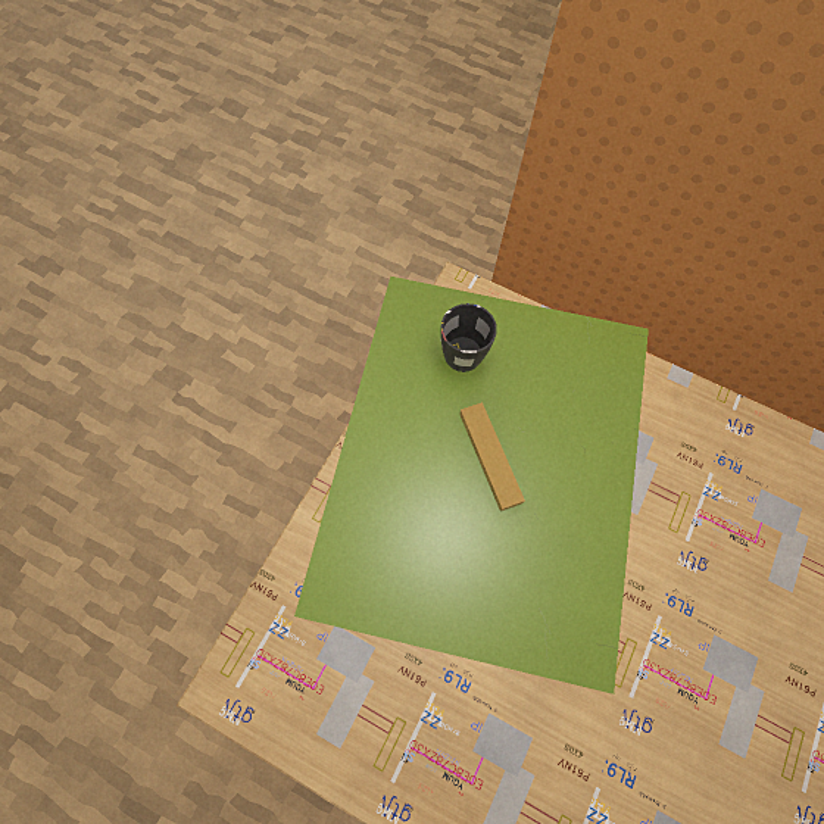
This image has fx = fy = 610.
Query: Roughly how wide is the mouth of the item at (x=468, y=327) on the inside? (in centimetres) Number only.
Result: 5.6
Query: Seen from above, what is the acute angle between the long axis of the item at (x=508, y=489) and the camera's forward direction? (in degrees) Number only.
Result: 23
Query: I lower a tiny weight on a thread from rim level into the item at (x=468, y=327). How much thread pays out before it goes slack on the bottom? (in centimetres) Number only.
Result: 6.0
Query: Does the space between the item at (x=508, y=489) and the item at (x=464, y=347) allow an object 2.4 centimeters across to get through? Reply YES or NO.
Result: YES
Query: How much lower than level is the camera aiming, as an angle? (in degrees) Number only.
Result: 69
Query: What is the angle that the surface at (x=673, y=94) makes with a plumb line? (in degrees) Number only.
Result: 0
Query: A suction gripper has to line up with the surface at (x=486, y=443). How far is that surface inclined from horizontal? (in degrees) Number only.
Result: 1
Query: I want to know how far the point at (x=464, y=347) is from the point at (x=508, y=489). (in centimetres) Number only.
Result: 17.6
